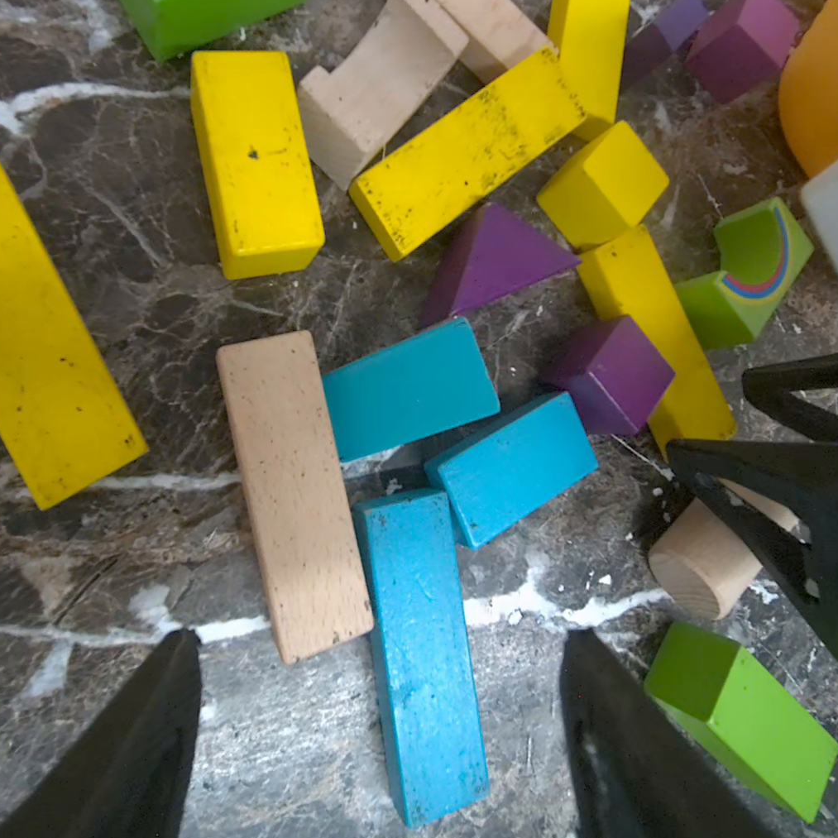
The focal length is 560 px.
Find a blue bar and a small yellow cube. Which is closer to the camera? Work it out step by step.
Blue bar: pixel (432, 728), depth ≈ 17.2 cm
Small yellow cube: pixel (609, 184), depth ≈ 20.6 cm
Comparison: 17.2 < 20.6
Closer to the camera: blue bar
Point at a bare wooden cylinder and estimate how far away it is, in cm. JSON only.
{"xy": [702, 562], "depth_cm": 20.0}
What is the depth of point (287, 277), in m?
0.19
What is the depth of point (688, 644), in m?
0.21
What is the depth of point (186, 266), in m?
0.18
